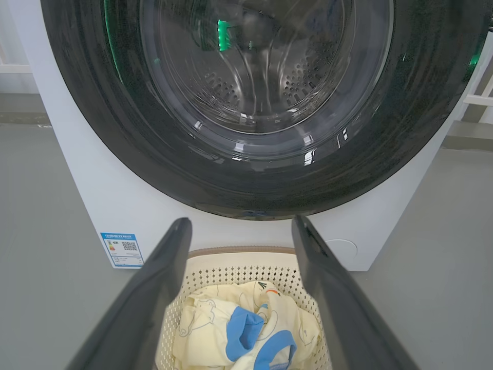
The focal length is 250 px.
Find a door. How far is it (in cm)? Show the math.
Pixel: (91, 103)
Opposite edges: (80, 110), (452, 110)
Apparent size = 452 − 80 = 372 px
Actual size ≈ 44.7 cm
Distance from the camera = focal length × actual size ÷ apparent size = 250 × 44.7 ÷ 372 = 30.0 cm
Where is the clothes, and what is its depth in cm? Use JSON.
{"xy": [208, 318], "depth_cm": 38.3}
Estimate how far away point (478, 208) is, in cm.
83.0
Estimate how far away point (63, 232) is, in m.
0.625
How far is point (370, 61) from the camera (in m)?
0.310
